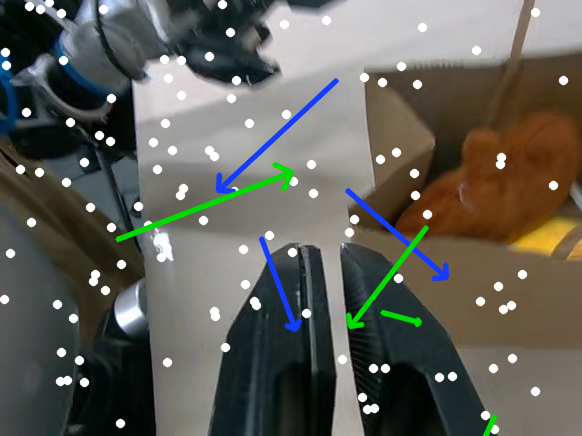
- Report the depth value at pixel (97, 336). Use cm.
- 41.3 cm
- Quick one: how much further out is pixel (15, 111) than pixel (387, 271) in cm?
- 25.5 cm
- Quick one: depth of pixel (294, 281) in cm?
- 7.4 cm
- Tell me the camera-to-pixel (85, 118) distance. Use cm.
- 34.5 cm
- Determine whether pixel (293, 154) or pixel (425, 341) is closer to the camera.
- pixel (425, 341)
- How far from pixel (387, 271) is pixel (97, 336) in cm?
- 43.2 cm
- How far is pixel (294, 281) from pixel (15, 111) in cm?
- 38.1 cm
